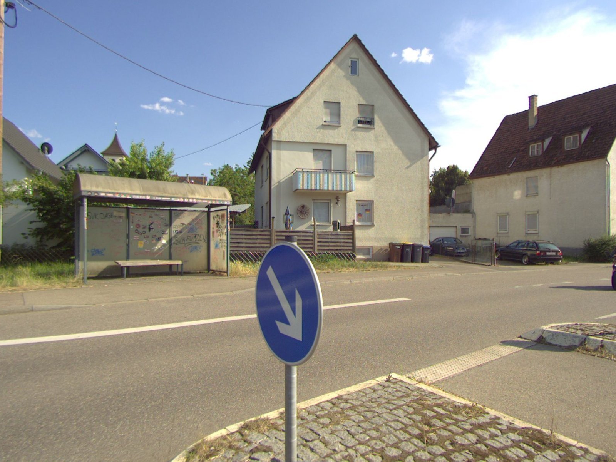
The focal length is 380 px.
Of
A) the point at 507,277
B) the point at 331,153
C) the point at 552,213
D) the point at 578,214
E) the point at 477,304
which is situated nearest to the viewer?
the point at 477,304

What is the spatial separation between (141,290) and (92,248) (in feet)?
9.97

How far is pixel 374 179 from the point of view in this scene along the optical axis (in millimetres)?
21718

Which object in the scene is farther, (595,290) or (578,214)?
(578,214)

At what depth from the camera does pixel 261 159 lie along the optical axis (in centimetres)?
2503

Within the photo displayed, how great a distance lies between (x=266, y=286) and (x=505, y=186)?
91.8ft

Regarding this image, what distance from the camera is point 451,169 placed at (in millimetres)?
63409

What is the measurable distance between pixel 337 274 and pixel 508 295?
16.1 feet

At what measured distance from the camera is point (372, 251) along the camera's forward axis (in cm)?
2168

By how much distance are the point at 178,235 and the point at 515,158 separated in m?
28.9

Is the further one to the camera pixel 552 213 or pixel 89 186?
pixel 552 213

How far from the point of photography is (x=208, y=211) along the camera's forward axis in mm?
12493

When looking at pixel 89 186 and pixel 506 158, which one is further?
pixel 506 158

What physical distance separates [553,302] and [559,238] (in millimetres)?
22370

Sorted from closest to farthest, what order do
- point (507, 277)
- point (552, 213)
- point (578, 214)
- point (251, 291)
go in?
point (251, 291) → point (507, 277) → point (578, 214) → point (552, 213)

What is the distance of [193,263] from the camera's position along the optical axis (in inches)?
484

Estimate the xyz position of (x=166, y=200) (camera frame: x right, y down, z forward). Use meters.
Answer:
(-4.41, -0.93, 11.75)

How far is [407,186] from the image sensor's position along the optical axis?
872 inches

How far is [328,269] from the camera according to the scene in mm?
13753

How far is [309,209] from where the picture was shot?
20.9 m

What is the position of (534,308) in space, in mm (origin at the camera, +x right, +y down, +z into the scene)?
(4623, 1534, 7823)

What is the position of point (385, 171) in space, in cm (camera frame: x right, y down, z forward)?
(441, -326, 2184)

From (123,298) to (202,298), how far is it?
1.59 metres
